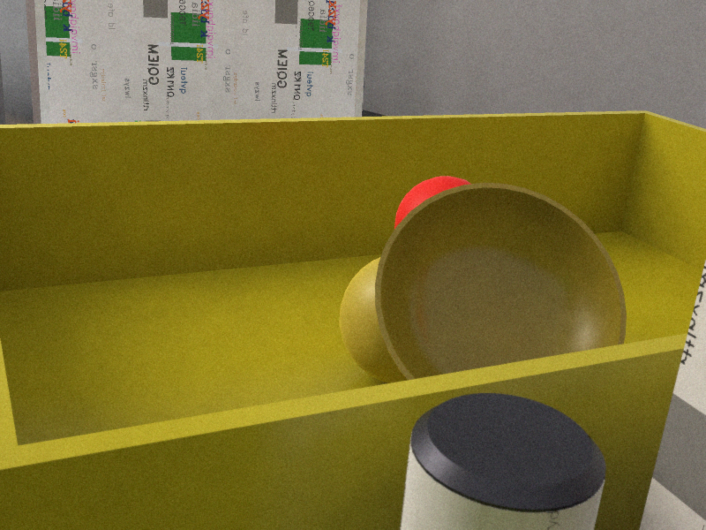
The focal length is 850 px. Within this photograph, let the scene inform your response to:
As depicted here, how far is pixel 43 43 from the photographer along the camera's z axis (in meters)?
0.879

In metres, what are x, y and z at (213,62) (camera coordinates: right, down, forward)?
(-0.153, -0.221, 0.929)

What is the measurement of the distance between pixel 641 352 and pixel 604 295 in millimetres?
144

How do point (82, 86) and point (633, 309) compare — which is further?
point (82, 86)

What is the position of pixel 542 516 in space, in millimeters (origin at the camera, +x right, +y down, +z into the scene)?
(47, 62, 211)

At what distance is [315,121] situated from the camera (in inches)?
25.85

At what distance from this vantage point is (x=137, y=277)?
64.2 centimetres

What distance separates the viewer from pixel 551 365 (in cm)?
30.8

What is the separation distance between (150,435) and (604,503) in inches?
7.63

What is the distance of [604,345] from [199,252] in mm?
328

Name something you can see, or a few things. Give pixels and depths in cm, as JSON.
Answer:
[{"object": "bowl", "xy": [494, 283], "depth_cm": 48.6}]

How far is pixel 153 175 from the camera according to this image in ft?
2.029

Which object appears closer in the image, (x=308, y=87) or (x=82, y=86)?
(x=82, y=86)

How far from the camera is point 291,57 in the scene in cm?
95.1

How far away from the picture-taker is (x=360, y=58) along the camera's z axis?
97.3 centimetres

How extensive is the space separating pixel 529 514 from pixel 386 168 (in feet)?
1.669

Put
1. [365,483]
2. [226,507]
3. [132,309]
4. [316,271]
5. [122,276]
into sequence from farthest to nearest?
1. [316,271]
2. [122,276]
3. [132,309]
4. [365,483]
5. [226,507]

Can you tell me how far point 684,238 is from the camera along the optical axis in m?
0.765
